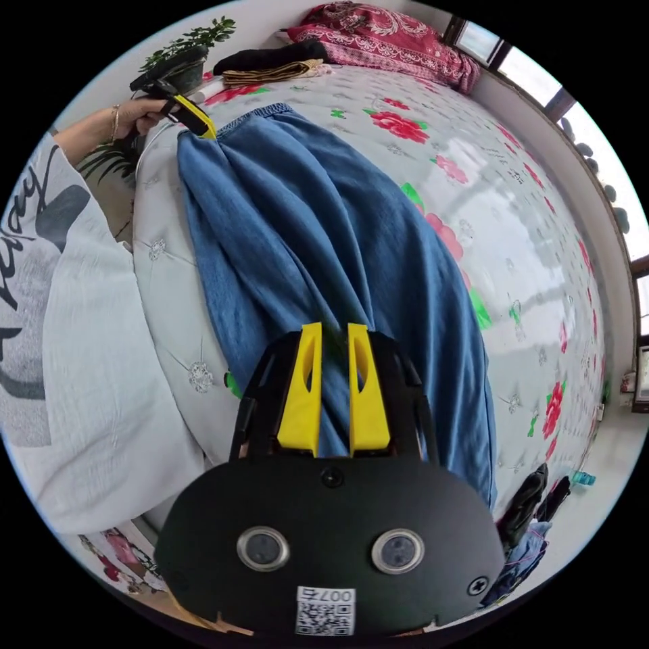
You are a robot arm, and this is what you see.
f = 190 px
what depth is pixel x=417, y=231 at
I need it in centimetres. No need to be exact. Estimated at 14cm.
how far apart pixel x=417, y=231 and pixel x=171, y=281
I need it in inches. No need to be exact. ~9in
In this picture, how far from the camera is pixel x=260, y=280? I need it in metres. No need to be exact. Roughly 0.14m.
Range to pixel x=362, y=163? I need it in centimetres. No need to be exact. Around 15cm.
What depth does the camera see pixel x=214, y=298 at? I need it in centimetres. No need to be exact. That's 14cm.
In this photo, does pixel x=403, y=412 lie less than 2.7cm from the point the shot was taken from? No.
